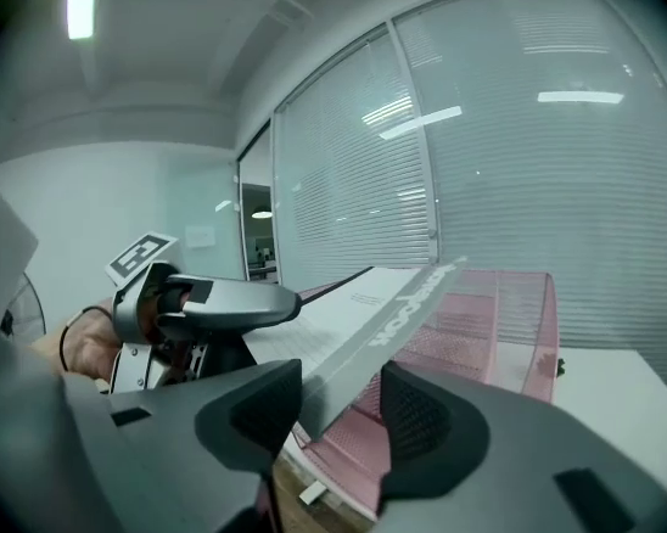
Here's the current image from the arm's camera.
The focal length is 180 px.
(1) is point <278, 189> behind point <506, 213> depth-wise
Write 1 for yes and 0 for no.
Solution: 1
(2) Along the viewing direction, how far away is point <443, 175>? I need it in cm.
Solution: 54
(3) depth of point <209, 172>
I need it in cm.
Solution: 167
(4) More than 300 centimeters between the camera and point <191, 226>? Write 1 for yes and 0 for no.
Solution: 0
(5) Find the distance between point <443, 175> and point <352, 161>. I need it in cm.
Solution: 43
